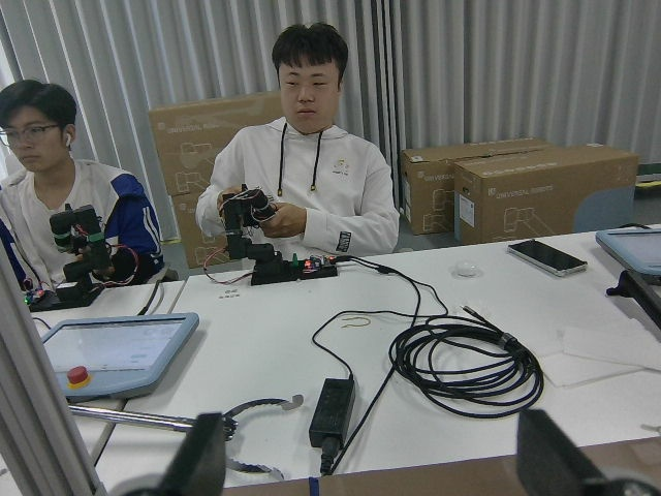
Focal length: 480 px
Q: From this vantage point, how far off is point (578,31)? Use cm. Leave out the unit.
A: 309.6
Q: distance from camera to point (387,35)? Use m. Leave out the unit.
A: 2.999
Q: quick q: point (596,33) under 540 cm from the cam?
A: yes
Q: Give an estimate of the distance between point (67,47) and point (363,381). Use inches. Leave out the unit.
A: 121.7
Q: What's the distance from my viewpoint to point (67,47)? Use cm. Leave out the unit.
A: 291.7
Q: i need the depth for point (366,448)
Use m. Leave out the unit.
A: 0.624
